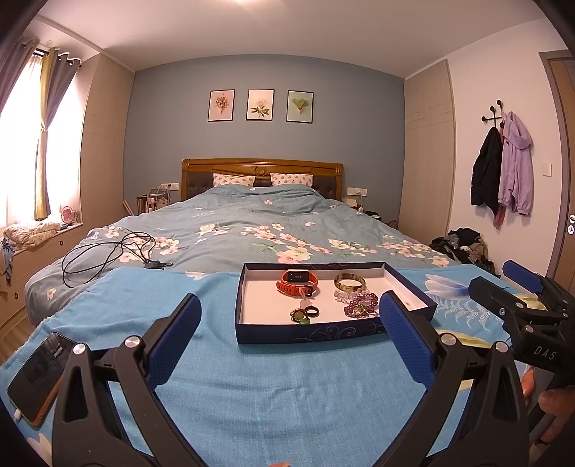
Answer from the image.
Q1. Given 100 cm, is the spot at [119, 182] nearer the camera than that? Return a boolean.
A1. false

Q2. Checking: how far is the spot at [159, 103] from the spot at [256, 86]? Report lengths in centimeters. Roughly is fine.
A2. 122 cm

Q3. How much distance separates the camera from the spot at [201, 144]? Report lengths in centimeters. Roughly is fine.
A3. 223 cm

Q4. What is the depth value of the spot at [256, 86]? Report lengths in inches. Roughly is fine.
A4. 83 in

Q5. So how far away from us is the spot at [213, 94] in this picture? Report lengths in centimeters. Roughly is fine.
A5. 209 cm

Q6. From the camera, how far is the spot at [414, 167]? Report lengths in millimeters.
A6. 2243 mm

